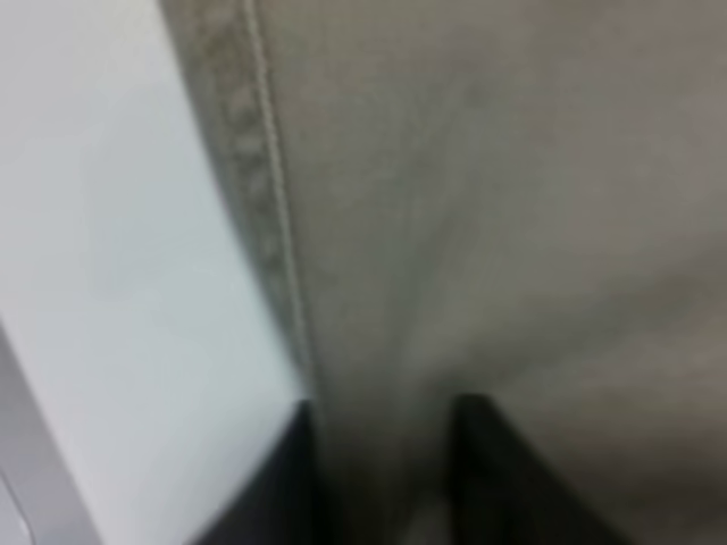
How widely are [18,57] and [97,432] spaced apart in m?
0.063

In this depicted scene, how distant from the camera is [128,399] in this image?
12.0cm

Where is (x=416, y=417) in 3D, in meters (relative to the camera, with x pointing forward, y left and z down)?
(0.106, -0.008, 0.022)

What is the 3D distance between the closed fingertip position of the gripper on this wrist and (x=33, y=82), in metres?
0.081

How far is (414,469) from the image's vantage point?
0.107 meters

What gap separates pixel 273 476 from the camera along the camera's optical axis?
0.088 m

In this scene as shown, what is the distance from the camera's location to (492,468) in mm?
91

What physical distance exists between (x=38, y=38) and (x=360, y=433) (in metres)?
0.081

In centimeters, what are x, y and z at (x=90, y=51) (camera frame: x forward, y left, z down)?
(10.6, 4.2, -3.4)

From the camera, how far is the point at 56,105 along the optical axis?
4.24 inches

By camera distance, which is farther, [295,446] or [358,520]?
[358,520]

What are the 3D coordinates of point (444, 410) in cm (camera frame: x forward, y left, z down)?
(11.8, -1.3, 2.3)

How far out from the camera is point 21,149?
109 mm

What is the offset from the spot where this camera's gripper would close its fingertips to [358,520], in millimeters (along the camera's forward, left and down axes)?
(1, 4, 13)

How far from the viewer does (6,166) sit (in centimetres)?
10.9

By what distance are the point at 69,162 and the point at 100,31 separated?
21 millimetres

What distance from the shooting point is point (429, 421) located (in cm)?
10.4

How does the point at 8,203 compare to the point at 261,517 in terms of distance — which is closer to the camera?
the point at 261,517

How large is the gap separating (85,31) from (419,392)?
7.8 centimetres

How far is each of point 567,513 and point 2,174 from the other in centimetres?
9.5

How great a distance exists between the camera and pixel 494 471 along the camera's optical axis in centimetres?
9.0

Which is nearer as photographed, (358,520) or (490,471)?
(490,471)

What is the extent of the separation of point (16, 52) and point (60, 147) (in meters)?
0.015
